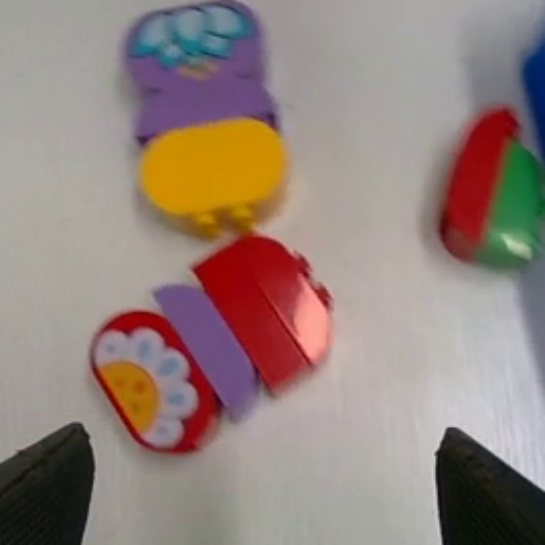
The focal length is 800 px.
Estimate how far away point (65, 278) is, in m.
0.37
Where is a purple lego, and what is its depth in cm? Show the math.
Location: (197, 71)
Edges: (132, 78), (263, 60)
Size in the image = √((263 − 132)² + (78 − 60)²) = 132 px
Physical size ≈ 5.8 cm
Distance from the camera = focal length × physical size ÷ size in the image = 800 × 5.8 ÷ 132 = 35.2 cm
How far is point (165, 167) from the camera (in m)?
0.34
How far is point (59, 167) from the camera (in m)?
0.38
